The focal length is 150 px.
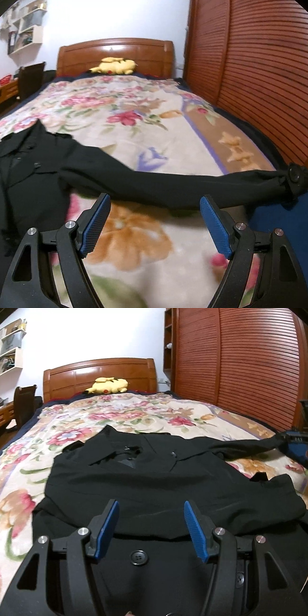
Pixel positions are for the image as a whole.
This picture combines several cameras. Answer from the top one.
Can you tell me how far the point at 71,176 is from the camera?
24.2 cm

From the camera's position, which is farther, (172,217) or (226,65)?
(226,65)

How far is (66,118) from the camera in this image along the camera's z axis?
53.1 centimetres

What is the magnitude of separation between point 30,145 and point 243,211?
1.926 feet

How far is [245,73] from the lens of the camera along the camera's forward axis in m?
0.510

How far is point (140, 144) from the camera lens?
39.6 centimetres

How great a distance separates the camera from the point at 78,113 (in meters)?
0.576

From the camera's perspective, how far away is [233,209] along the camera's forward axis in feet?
0.740

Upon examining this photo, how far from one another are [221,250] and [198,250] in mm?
147

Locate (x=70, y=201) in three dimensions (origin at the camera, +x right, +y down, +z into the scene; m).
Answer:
(-0.155, 0.088, 0.228)

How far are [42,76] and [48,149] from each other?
1469 millimetres

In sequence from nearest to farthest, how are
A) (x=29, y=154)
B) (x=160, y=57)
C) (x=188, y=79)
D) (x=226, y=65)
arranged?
(x=29, y=154)
(x=226, y=65)
(x=188, y=79)
(x=160, y=57)

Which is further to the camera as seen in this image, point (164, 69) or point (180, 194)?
point (164, 69)

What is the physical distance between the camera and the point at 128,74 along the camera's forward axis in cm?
133.7

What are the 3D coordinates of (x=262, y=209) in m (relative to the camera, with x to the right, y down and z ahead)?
(0.161, 0.081, 0.160)

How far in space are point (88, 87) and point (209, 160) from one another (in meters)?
1.200

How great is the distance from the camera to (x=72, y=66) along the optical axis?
4.418 ft
